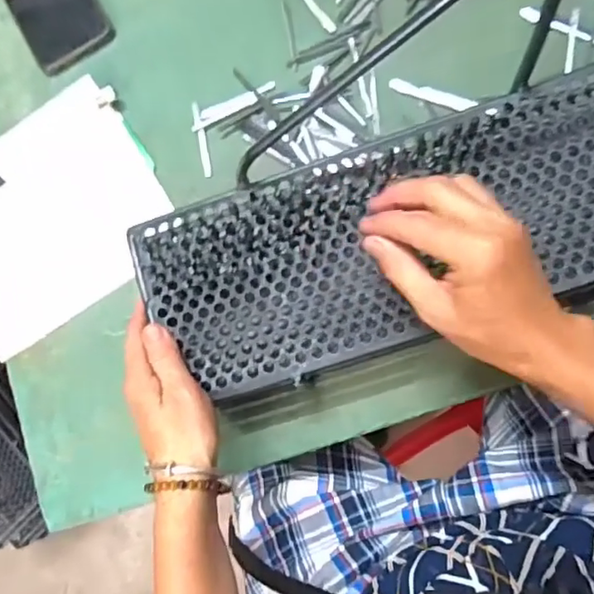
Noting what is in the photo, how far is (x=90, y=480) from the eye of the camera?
1.545ft

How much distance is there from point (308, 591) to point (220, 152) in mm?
376

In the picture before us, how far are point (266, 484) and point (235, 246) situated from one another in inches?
9.11

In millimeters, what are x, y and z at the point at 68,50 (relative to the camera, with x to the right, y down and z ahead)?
(-206, -221, 541)

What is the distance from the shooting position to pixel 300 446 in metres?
0.445

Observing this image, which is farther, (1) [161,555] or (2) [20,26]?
(2) [20,26]

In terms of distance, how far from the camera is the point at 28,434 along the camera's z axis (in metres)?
0.486

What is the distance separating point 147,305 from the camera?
0.419 metres

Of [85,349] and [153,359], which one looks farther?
[85,349]

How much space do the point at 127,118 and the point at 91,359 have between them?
214 mm

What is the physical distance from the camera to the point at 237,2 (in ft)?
1.728

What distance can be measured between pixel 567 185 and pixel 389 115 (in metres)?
0.164

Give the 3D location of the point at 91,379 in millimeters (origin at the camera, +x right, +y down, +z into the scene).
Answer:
(-174, 71, 486)

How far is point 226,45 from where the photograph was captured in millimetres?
521

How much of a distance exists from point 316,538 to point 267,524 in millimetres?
49

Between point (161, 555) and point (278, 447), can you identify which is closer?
point (161, 555)

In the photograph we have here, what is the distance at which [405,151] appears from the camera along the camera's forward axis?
0.398m

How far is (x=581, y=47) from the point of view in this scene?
1.523 ft

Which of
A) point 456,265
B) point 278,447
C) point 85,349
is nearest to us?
point 456,265

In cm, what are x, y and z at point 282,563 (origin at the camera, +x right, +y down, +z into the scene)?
(-1.2, 23.3, 48.0)

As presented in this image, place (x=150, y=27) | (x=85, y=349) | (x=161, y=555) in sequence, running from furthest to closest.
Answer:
(x=150, y=27) → (x=85, y=349) → (x=161, y=555)

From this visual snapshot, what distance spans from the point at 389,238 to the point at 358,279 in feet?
0.226

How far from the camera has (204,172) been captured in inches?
19.89
